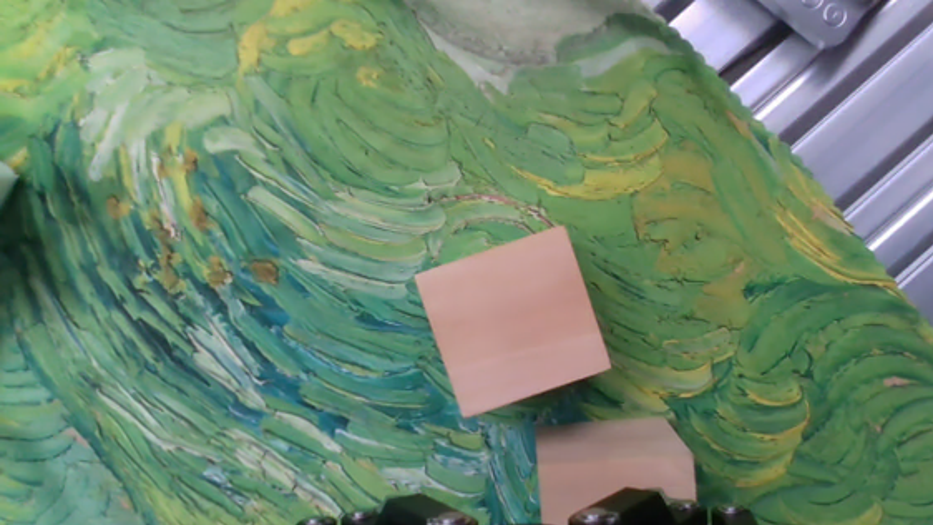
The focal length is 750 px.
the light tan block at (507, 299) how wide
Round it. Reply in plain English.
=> Something like 6 cm.
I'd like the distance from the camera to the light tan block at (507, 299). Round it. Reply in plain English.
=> Estimated at 28 cm.
